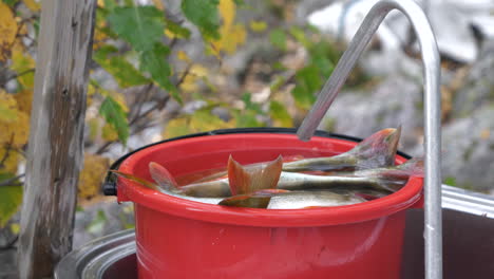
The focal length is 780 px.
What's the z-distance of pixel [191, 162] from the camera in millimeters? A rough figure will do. 807 millimeters
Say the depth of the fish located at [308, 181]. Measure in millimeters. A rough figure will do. 715 millimeters
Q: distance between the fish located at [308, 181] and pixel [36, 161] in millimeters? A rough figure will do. 288 millimeters
